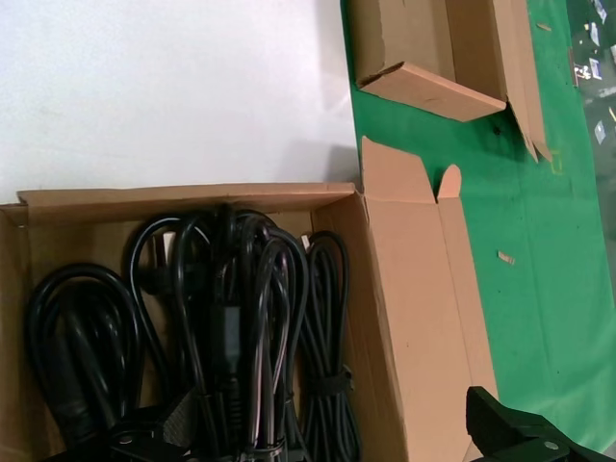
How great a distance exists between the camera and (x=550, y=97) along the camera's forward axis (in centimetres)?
60.2

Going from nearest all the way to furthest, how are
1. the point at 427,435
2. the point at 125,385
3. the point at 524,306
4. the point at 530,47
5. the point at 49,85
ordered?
the point at 125,385 < the point at 49,85 < the point at 427,435 < the point at 524,306 < the point at 530,47

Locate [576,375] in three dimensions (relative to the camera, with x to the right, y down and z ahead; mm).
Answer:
(373, 199, 522)

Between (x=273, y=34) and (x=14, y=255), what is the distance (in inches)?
8.96

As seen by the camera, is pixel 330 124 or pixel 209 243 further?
pixel 330 124

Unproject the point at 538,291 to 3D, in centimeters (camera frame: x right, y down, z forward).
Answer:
(30.4, 7.7, 49.7)

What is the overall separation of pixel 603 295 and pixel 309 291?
61.7 centimetres

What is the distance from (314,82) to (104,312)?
0.229 m

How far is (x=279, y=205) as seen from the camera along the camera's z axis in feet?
0.773

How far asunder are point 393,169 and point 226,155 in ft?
0.484

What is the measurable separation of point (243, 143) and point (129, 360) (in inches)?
5.96

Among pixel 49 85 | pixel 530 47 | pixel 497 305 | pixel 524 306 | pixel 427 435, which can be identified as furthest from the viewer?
pixel 530 47

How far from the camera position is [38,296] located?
0.544 feet

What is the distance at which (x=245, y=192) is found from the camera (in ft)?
0.643

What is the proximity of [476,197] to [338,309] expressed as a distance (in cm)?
27.6

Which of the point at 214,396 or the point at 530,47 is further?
the point at 530,47

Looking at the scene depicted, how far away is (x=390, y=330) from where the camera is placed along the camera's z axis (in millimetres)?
244

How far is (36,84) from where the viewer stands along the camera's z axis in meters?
0.191

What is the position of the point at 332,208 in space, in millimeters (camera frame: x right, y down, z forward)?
(16, -18, 265)

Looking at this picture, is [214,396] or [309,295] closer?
[214,396]

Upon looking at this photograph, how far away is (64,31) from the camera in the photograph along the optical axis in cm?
20.1

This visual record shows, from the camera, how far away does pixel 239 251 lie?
185 millimetres

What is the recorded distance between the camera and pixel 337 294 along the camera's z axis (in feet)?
0.835
